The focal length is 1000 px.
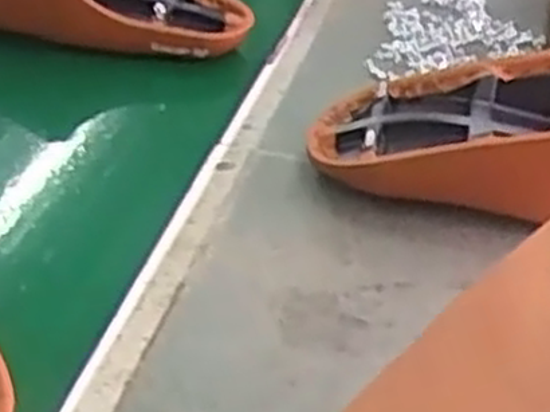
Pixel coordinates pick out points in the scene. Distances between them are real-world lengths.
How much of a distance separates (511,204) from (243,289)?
28.7cm

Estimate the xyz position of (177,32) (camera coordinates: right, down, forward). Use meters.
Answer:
(-0.117, -0.208, 1.218)

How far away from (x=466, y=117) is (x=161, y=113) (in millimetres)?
419

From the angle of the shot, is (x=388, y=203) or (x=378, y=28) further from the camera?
(x=378, y=28)

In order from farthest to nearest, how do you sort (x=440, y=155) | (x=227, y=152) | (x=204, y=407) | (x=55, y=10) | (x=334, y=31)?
(x=334, y=31) > (x=55, y=10) > (x=227, y=152) > (x=440, y=155) > (x=204, y=407)

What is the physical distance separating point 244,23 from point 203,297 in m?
0.51

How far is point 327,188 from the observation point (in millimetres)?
1006

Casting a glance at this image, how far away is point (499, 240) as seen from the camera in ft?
3.13

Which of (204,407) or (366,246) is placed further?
(366,246)

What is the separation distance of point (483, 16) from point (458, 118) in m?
0.43

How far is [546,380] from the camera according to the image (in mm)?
349

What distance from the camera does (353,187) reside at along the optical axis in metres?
1.00

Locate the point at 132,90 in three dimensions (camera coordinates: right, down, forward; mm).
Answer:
(-183, -147, 1291)

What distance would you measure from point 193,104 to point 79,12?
0.665ft

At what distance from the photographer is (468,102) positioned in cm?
104.2

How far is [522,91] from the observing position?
1.04 m

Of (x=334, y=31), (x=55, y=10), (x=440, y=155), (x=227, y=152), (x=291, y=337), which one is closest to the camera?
(x=291, y=337)

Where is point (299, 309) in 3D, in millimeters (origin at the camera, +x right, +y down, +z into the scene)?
(22, 91, 869)

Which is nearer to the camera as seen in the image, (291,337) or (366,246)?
(291,337)

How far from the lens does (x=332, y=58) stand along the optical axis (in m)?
1.29

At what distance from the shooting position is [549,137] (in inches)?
35.89

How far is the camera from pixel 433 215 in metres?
0.99

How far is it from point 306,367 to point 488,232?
0.27 m
